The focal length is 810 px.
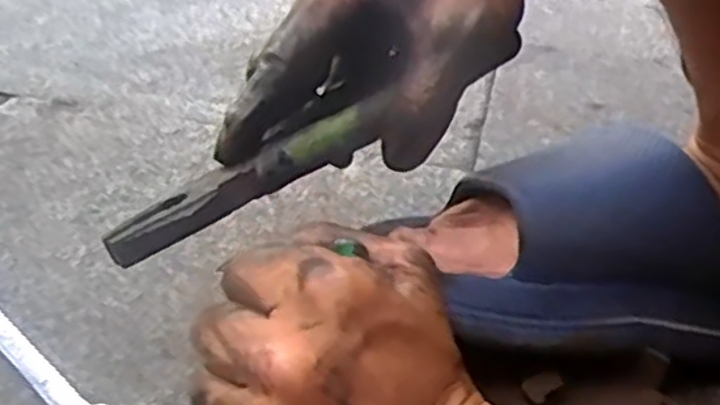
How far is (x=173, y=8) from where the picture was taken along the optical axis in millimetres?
661

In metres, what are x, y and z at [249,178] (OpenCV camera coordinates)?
(-0.043, -0.009, 0.321)

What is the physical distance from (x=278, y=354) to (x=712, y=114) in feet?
0.705

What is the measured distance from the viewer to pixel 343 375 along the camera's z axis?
0.780 ft

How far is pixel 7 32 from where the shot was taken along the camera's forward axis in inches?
24.21

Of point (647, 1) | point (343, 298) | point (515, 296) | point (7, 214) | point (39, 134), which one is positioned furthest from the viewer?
point (647, 1)

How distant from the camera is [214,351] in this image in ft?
0.853

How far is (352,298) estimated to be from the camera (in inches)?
9.47

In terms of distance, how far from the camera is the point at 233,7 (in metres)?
0.668

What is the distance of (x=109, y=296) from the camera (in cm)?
41.0

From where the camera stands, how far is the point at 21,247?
1.419 ft

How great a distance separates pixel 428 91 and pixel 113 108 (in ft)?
0.941

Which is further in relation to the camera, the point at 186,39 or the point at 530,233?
the point at 186,39

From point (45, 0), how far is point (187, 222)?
1.375ft

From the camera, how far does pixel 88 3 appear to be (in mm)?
661

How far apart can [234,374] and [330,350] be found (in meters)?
0.036

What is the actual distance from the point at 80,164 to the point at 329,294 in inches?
11.69

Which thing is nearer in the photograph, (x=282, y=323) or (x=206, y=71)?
(x=282, y=323)

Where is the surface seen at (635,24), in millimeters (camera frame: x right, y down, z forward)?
(238, -154, 682)

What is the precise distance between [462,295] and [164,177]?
23.6cm

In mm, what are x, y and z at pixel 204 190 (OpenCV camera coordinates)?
(-59, -4, 319)

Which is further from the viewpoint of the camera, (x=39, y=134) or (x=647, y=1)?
(x=647, y=1)

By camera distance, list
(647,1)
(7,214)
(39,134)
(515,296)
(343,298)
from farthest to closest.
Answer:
(647,1) > (39,134) > (7,214) > (515,296) > (343,298)
